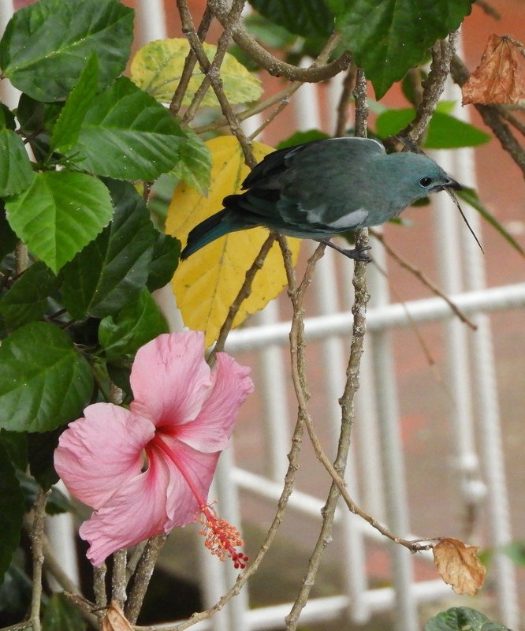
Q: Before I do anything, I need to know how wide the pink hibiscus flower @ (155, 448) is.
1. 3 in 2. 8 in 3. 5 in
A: 3.
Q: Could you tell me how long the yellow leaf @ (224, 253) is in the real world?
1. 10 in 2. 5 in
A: 2.
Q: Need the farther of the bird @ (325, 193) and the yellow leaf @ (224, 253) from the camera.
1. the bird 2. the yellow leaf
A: 2.
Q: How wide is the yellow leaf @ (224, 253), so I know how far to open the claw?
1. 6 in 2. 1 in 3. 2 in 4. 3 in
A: 4.
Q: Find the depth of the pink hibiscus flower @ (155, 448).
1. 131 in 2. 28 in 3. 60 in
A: 2.
